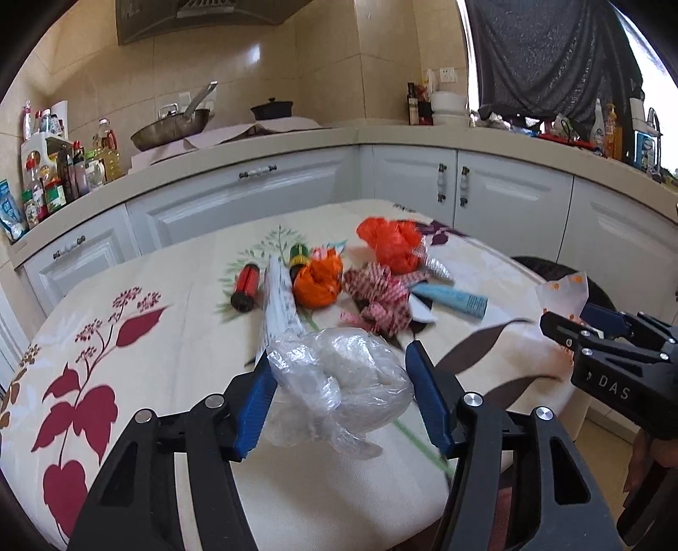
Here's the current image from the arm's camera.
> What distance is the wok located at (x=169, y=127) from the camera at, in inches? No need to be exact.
23 inches
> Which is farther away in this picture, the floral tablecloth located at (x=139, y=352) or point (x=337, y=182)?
point (x=337, y=182)
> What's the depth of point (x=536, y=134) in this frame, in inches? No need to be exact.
28 inches
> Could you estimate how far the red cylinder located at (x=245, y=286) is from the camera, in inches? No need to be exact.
9 inches
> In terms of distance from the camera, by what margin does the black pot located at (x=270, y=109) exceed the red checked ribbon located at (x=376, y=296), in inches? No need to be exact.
25 inches
